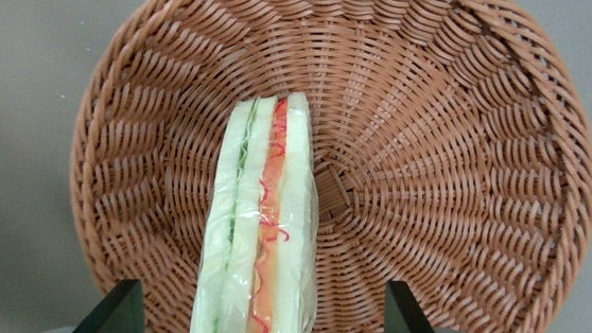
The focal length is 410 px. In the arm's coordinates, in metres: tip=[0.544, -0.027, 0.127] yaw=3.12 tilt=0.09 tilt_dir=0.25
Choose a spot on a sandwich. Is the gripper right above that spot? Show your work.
Sandwich: pixel (258, 245)
Where the gripper would land: (277, 255)
Error right in the picture ≈ -0.009 m
Error up in the picture ≈ 0.004 m
Picture right, in the arm's axes = (cos(yaw), sin(yaw)) = (cos(3.12), sin(3.12)) = (-1.000, 0.022)
Picture up, in the arm's axes = (-sin(yaw), cos(yaw)) = (-0.022, -1.000)
Move = error right · picture right + error up · picture up = -0.009 · (-1.000, 0.022) + 0.004 · (-0.022, -1.000) = (0.009, -0.004) m
Target = tip + move = (0.544, -0.027) + (0.009, -0.004) = (0.553, -0.031) m
Length of the move = √(0.009² + (-0.004)²) = 0.010 m
Lined up (within 0.02 m)? 0.010 < 0.02, so yes
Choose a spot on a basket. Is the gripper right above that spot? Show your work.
Basket: pixel (444, 107)
Where the gripper would land: (277, 255)
Error right in the picture ≈ 0.094 m
Error up in the picture ≈ 0.062 m
Picture right, in the arm's axes = (cos(yaw), sin(yaw)) = (cos(3.12), sin(3.12)) = (-1.000, 0.022)
Picture up, in the arm's axes = (-sin(yaw), cos(yaw)) = (-0.022, -1.000)
Move = error right · picture right + error up · picture up = 0.094 · (-1.000, 0.022) + 0.062 · (-0.022, -1.000) = (-0.095, -0.060) m
Target = tip + move = (0.544, -0.027) + (-0.095, -0.060) = (0.449, -0.087) m
Length of the move = √((-0.095)² + (-0.060)²) = 0.112 m
Lined up (within 0.02 m)? 0.112 ≥ 0.02, so no
